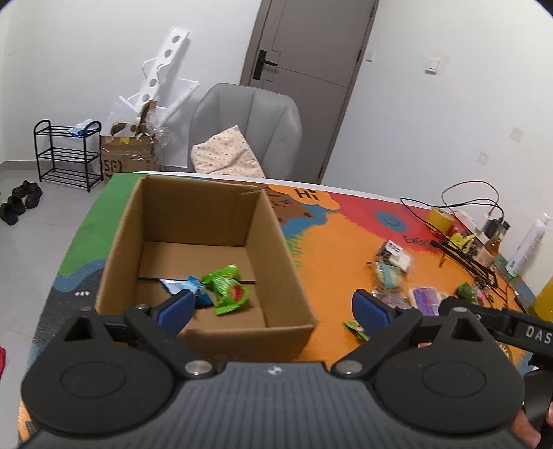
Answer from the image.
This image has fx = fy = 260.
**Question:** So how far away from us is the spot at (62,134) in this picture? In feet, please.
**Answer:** 4.7

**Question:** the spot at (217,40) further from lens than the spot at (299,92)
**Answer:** No

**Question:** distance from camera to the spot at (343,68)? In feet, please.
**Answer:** 5.6

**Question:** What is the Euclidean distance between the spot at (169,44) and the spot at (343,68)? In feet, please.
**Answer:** 4.3

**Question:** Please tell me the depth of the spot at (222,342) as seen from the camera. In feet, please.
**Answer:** 0.5

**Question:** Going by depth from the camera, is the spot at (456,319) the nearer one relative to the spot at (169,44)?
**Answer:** Yes

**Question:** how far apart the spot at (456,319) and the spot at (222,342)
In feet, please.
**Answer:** 0.4

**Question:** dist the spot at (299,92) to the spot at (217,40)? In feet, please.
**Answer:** 2.5

